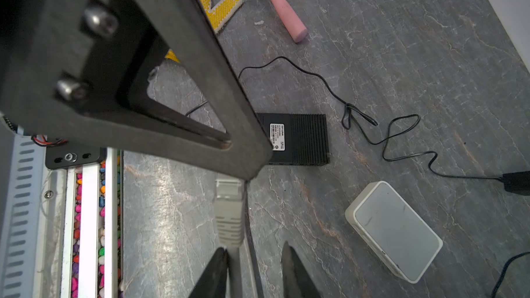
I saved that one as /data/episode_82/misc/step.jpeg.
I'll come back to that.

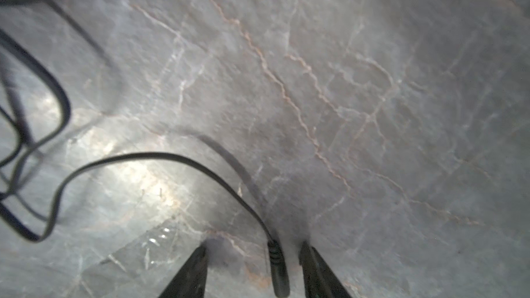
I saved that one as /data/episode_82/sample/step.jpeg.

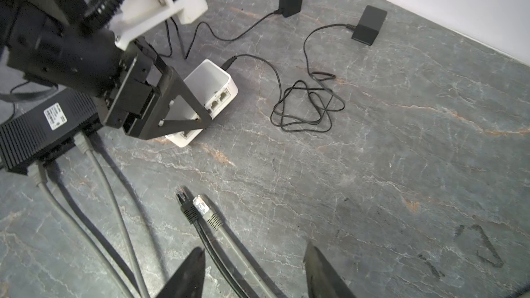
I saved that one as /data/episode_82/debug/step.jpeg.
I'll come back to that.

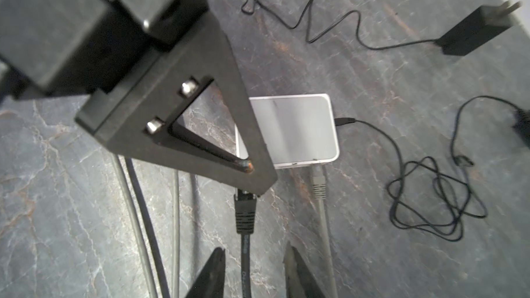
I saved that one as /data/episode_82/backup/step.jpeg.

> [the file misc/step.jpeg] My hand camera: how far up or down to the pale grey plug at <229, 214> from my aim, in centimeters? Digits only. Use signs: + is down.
-2.6
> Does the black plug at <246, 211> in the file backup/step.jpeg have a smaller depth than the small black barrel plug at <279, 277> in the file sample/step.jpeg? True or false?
false
